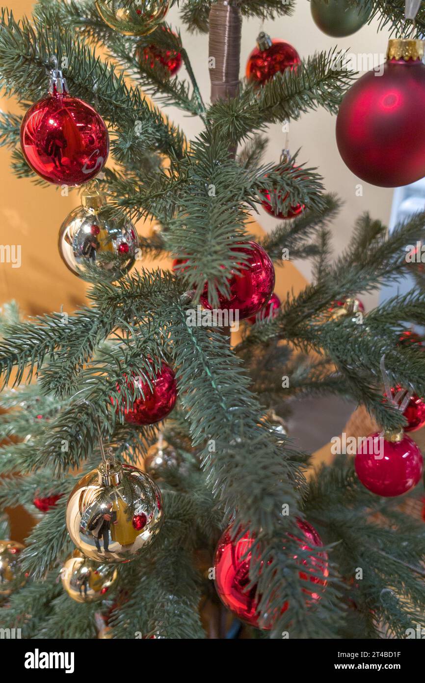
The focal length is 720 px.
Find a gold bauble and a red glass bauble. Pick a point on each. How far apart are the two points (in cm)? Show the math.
Gold bauble: pixel (114, 513), depth ≈ 44.7 cm
Red glass bauble: pixel (240, 568), depth ≈ 43.4 cm
Difference in the image plane ≈ 8.3 cm
Depth difference = 44.7 − 43.4 = 1.3 cm
Distance = √(difference in the image plane² + depth difference²) = √(8.3² + 1.3²) = 8.4 cm
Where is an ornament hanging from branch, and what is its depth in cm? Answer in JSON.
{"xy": [97, 240], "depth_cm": 54.5}
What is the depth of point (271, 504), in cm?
32.6
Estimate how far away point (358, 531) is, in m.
0.63
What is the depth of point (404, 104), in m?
0.43
